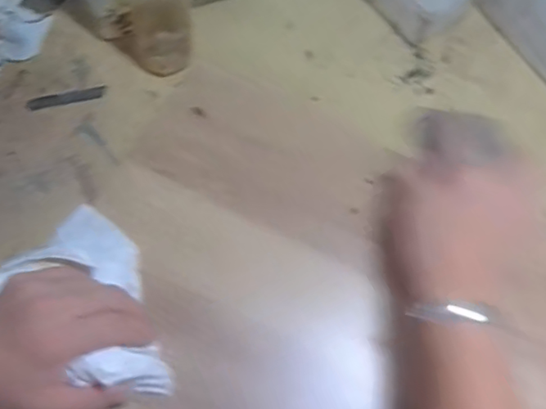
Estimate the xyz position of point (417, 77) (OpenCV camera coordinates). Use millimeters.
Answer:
(196, -173, 745)

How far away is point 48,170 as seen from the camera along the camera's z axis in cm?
67.0

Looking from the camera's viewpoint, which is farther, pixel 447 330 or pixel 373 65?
pixel 373 65

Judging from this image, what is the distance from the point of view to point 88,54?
74.2 centimetres

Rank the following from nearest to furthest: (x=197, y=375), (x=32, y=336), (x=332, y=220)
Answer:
(x=32, y=336), (x=197, y=375), (x=332, y=220)

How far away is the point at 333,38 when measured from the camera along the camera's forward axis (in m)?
0.756

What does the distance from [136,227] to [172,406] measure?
146 mm

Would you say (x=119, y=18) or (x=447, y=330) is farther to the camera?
(x=119, y=18)

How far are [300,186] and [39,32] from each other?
50.1 cm

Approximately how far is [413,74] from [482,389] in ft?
1.623

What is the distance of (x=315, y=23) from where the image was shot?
762 mm

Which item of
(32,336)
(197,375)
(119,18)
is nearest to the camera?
(32,336)

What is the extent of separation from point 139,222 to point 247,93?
0.176 m

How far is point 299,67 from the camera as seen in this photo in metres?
0.742

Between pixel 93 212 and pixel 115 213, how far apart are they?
1.7 centimetres

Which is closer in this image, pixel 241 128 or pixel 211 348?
pixel 211 348

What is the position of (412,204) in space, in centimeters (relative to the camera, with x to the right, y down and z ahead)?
(11.1, 0.0, 43.6)

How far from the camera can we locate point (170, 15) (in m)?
0.670

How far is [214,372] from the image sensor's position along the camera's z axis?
0.420 m

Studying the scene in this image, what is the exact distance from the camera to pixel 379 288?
45.3 cm

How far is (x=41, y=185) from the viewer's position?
0.662 metres

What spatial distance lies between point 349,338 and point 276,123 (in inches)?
8.45

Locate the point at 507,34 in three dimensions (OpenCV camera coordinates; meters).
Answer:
(0.331, -0.240, 0.776)
